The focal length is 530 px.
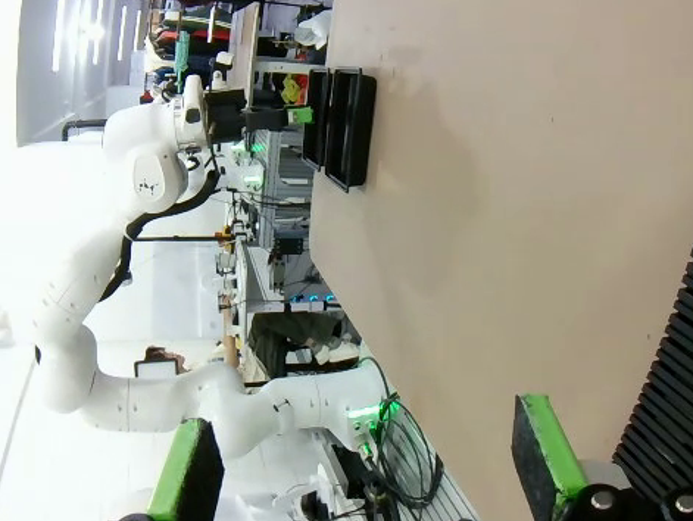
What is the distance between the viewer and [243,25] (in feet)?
8.22

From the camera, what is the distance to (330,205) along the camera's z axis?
3.209 ft

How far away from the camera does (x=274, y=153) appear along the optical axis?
2611 mm

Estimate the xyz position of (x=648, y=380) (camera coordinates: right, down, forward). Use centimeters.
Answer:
(17.9, 7.1, 27.7)

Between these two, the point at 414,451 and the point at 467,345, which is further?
the point at 414,451

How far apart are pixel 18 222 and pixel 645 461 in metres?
4.44

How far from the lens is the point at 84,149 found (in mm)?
3757

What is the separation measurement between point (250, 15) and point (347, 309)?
1.92 m

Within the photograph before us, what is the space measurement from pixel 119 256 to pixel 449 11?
0.70m

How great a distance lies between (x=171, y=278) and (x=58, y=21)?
9.885ft

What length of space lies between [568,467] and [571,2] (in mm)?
378

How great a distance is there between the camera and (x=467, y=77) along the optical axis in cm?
51.5

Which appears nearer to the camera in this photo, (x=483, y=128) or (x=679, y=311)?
(x=679, y=311)

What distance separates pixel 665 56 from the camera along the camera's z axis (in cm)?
27.7

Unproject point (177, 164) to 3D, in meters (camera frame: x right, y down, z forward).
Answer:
(-0.275, -0.156, 0.828)

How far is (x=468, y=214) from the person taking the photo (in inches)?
20.51

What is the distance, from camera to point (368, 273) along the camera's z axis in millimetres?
793

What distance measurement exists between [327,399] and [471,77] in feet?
2.43

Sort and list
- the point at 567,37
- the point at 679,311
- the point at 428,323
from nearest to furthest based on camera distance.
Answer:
the point at 679,311
the point at 567,37
the point at 428,323

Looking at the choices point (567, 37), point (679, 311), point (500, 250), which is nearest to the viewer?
point (679, 311)

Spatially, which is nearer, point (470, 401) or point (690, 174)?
point (690, 174)

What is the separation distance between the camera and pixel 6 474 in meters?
2.67

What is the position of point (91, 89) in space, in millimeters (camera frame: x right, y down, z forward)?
(-2888, -1928, 5346)
